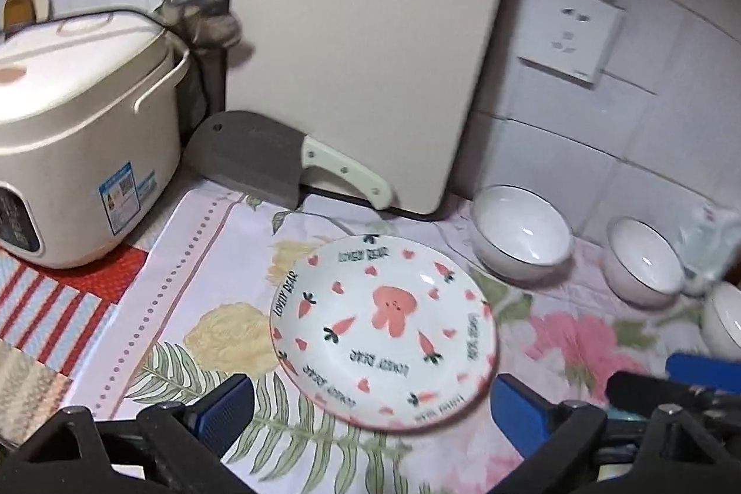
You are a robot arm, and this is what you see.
(1) Which would the camera see as farther away: the rice cooker or the counter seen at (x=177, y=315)?
Solution: the counter
(2) Between the rice cooker seen at (x=65, y=139) and the counter, how far is it?
Solution: approximately 190 mm
(3) 400 mm of clearance, enough for the rabbit plate? (yes/no)
Solution: yes
